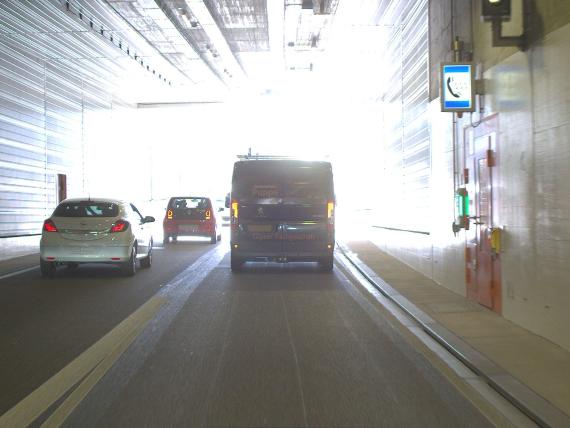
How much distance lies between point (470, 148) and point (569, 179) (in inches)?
243

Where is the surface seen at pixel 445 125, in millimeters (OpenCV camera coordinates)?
(2640, -1438, 20041)

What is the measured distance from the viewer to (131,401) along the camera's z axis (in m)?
8.93

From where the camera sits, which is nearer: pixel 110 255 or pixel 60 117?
pixel 110 255

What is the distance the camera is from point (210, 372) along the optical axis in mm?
10434

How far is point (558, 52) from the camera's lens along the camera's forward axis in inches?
468

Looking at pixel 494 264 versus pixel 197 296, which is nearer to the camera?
pixel 494 264

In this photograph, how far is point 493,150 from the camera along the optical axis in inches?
612

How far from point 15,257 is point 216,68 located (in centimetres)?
940

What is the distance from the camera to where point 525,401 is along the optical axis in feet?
29.5

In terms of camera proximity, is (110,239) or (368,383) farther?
(110,239)

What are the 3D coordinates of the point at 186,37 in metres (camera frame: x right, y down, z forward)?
(-2.14, -3.81, 26.54)

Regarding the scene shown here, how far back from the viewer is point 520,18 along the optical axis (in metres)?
12.7

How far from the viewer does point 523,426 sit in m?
8.07

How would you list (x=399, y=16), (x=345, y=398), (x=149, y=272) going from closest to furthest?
(x=345, y=398), (x=149, y=272), (x=399, y=16)

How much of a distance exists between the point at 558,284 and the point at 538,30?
2634 millimetres

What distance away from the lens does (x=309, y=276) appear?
22.0 m

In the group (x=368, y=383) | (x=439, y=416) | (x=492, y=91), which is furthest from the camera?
(x=492, y=91)

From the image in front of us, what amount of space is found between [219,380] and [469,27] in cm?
899

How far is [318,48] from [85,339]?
1892 cm

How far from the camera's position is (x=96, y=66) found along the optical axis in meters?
33.1

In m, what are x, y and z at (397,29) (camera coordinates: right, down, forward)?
(2.43, -3.98, 26.49)

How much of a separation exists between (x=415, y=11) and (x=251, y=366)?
14325mm
